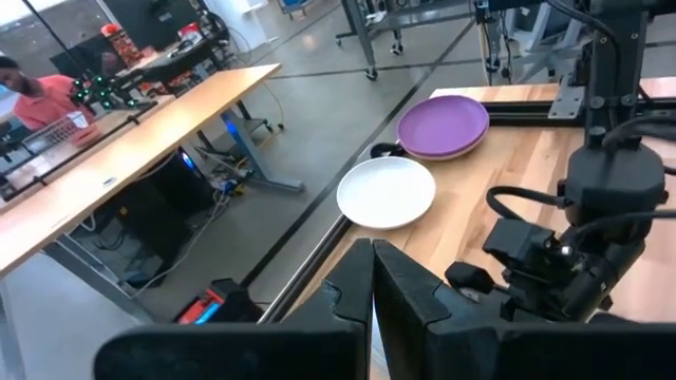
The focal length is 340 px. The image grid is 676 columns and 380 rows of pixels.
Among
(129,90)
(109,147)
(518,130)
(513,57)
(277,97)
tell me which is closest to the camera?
(518,130)

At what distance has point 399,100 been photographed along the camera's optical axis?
9.553ft

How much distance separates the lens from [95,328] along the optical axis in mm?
2082

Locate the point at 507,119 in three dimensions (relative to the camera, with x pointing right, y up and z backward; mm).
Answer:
(367, 162, -751)

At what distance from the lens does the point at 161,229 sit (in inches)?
87.43

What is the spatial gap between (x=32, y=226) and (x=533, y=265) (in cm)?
196.9

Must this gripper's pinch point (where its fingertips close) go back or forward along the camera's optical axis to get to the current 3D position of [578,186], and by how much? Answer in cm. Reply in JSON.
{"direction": "forward", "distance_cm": 15.3}

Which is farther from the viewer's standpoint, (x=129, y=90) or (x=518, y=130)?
(x=129, y=90)

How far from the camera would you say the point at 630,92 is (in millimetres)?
297

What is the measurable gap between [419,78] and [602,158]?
118.71 inches

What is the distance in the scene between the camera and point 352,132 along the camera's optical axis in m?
2.787

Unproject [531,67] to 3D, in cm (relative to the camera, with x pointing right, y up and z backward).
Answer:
(124.9, 82.6, -222.1)

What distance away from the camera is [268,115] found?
3.497 m

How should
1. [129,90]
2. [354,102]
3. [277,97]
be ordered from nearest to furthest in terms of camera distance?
[129,90]
[354,102]
[277,97]

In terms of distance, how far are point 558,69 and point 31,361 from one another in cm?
365.0

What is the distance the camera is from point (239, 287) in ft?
4.407

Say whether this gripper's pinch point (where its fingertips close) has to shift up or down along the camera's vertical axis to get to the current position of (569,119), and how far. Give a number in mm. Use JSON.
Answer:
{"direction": "up", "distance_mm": 164}

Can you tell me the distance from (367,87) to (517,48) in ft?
4.495

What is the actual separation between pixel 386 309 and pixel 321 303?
2.6 centimetres

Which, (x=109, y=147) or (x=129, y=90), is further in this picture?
(x=129, y=90)

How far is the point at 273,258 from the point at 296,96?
2278 millimetres

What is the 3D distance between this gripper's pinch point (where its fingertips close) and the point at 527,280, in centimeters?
23.7

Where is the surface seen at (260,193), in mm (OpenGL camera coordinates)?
(-605, -4, -2568)

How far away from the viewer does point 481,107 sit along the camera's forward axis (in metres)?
0.750

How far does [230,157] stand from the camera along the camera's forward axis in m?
2.904

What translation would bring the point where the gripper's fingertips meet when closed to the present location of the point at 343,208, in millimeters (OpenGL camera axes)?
(-5, -11, -558)

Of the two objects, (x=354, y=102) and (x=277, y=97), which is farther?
(x=277, y=97)
